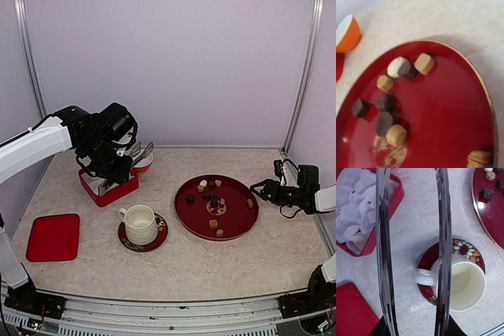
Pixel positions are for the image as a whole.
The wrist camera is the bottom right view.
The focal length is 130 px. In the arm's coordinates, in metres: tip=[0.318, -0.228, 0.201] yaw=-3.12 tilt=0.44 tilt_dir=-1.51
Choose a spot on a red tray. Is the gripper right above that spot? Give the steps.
Red tray: pixel (498, 226)
Spot straight below the gripper: (416, 278)
Offset right in the picture: about 0.208 m
Offset up in the picture: about 0.099 m
Picture right, in the arm's axes = (cos(yaw), sin(yaw)) = (cos(-3.12), sin(-3.12)) = (-1.000, -0.022)
Picture up, in the arm's axes = (-sin(yaw), cos(yaw)) = (0.022, -1.000)
Move = offset right * picture right + offset up * picture up = 0.208 * (-1.000, -0.022) + 0.099 * (0.022, -1.000) = (-0.206, -0.104) m
New position = tip + move = (0.318, -0.228) + (-0.206, -0.104) = (0.112, -0.332) m
Length of the move = sqrt((-0.206)^2 + (-0.104)^2) = 0.231 m
Lined up (within 0.02 m)? 0.231 >= 0.02, so no
